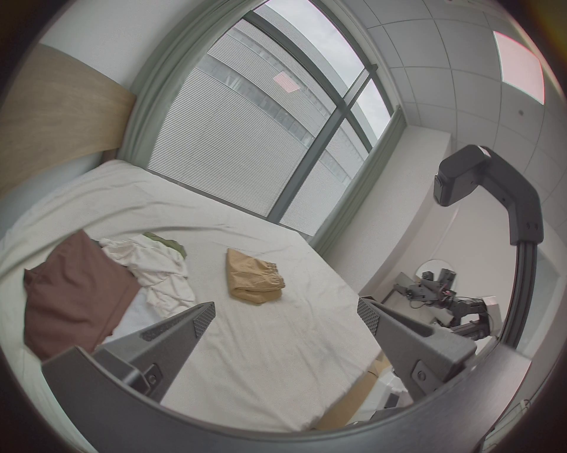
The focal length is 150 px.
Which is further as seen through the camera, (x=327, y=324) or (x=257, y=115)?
(x=257, y=115)

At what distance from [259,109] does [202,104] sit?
498 mm

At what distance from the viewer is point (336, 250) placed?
2.242 meters

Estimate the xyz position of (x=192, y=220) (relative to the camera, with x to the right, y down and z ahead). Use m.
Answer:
(-0.481, -0.034, 0.737)

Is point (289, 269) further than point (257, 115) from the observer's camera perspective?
No

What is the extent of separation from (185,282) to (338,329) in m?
0.674

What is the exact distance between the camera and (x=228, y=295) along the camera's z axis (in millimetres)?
485

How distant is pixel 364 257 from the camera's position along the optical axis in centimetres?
194.6

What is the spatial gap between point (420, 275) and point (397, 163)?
177.5 centimetres

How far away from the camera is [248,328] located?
1.355 ft

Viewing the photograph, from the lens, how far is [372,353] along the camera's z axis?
0.547 m

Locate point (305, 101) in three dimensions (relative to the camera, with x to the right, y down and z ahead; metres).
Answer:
(0.228, -1.298, 1.302)

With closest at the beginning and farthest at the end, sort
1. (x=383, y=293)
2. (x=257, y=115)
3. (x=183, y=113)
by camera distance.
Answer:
1. (x=183, y=113)
2. (x=257, y=115)
3. (x=383, y=293)

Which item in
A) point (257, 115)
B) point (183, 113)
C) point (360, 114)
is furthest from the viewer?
point (360, 114)

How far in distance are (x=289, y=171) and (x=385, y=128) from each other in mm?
1692

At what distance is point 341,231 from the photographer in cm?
219.3

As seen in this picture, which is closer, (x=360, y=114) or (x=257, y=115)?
(x=257, y=115)

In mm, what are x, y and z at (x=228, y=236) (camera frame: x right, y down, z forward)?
(-310, 55, 831)

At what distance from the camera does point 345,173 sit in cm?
190.0

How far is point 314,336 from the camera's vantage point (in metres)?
0.510

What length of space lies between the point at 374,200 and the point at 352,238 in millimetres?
663

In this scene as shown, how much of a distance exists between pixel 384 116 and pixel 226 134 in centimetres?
228.6

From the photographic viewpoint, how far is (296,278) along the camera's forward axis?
33.77 inches
